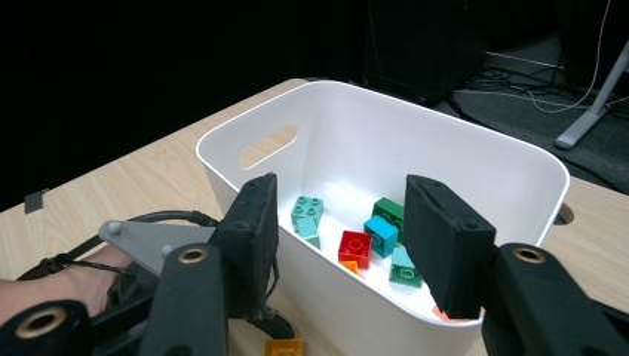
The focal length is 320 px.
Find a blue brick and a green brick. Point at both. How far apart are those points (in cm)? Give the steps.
Blue brick: at (381, 236), depth ≈ 33.2 cm
Green brick: at (387, 209), depth ≈ 35.7 cm
Gap in the image plane ≈ 2.8 cm
Depth gap = 35.7 − 33.2 = 2.5 cm
Distance = √(gap in the image plane² + depth gap²) = √(2.8² + 2.5²) = 3.8 cm
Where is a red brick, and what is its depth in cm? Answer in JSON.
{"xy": [355, 248], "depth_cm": 33.2}
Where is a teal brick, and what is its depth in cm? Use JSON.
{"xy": [307, 212], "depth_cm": 37.8}
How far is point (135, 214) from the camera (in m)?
0.433
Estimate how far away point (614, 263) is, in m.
0.330
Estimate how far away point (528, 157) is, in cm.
25.0
